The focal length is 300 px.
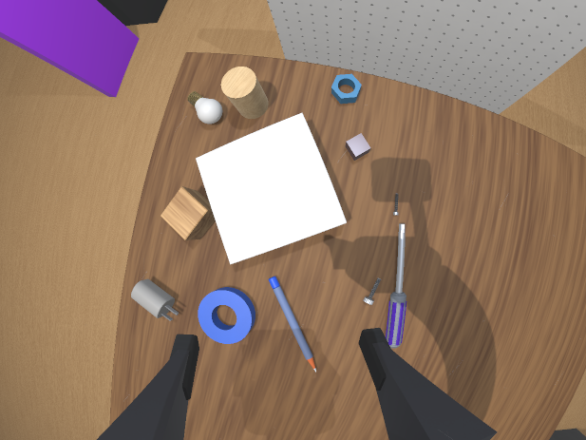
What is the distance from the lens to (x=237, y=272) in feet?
1.16

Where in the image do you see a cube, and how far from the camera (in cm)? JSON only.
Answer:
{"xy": [189, 214], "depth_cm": 31.8}

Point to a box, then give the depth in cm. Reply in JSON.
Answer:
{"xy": [269, 189], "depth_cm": 31.0}

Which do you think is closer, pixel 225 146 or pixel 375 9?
pixel 225 146

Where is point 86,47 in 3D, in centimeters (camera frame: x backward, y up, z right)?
(-100.0, 82.5, -94.5)

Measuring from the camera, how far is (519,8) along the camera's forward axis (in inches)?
15.20

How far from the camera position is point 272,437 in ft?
1.12

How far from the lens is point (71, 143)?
53.55 inches

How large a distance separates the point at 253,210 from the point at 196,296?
144mm

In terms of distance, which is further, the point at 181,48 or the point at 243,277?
the point at 181,48

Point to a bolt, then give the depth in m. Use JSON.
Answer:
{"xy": [370, 296], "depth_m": 0.328}

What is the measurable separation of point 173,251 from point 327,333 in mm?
220

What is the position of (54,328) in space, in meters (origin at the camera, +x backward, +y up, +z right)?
(-1.346, -0.690, -1.453)

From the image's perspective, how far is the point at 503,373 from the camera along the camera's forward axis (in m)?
0.31

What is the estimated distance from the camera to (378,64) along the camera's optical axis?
2.708ft

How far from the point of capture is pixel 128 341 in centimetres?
37.1

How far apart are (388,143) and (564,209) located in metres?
0.29

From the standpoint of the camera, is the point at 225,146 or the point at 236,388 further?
the point at 236,388

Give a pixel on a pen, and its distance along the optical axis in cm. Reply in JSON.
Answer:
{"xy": [292, 320], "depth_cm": 33.6}

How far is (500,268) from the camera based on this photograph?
0.32m

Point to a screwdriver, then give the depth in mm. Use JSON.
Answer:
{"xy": [397, 298], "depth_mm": 314}

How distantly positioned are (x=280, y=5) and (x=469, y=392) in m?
0.89
